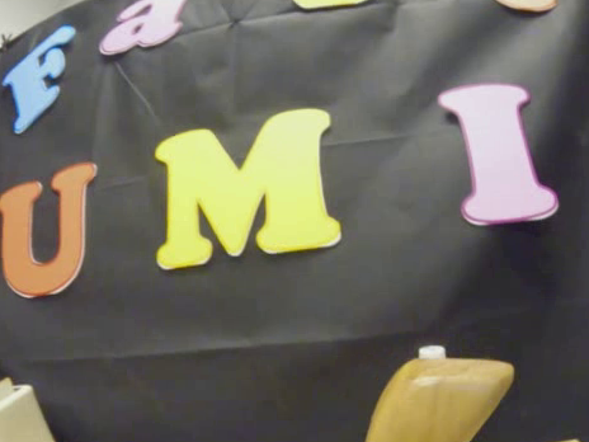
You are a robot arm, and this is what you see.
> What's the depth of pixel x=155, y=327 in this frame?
761 millimetres
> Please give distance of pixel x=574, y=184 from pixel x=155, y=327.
841 millimetres
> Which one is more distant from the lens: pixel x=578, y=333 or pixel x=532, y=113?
pixel x=532, y=113
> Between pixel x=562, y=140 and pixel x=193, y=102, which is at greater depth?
pixel x=193, y=102
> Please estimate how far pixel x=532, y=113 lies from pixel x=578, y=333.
461 millimetres
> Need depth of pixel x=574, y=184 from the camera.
602 millimetres
